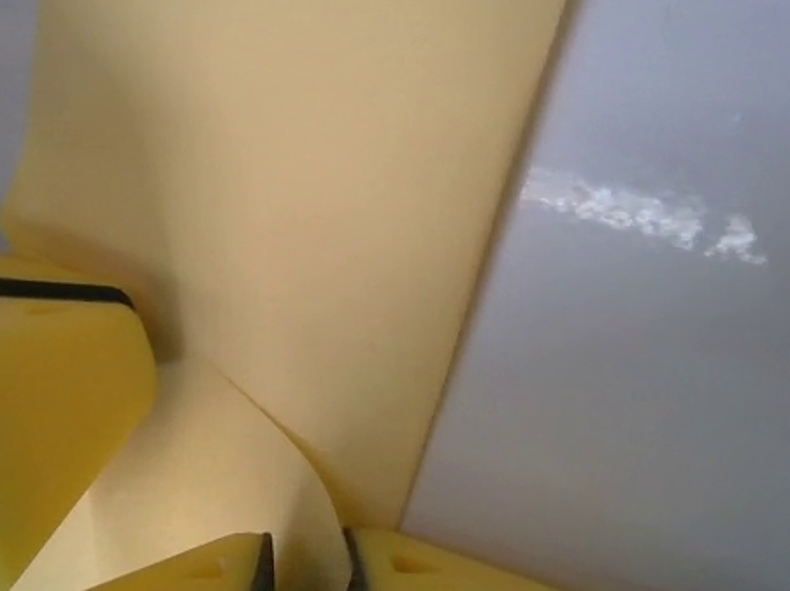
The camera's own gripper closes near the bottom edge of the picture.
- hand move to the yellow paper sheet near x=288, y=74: 0 cm left, then 6 cm up, then 3 cm forward
